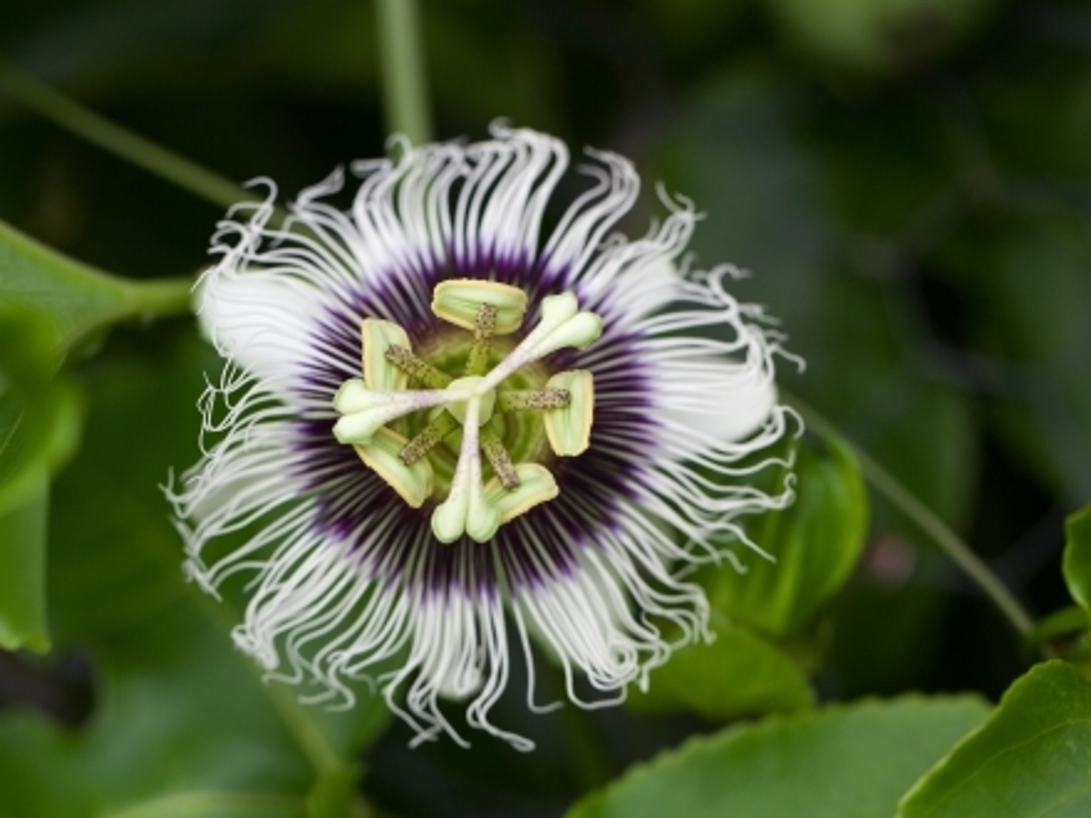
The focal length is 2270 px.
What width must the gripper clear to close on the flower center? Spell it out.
three centimetres
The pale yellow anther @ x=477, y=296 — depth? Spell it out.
twenty-four centimetres
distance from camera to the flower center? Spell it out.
twenty-four centimetres
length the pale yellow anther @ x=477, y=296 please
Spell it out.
one centimetre
